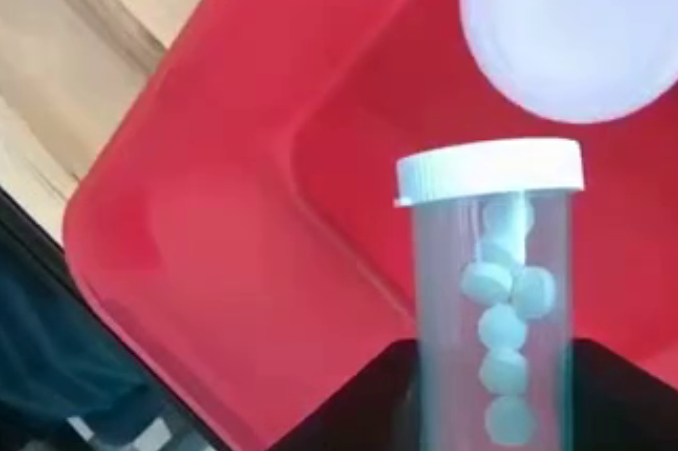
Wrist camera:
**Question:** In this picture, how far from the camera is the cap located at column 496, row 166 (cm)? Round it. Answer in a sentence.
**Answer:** Seen from the camera, the cap located at column 496, row 166 lies at a depth of 9 cm.

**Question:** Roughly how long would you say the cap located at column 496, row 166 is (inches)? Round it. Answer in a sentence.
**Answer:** At full length, the cap located at column 496, row 166 measures close to 1 in.

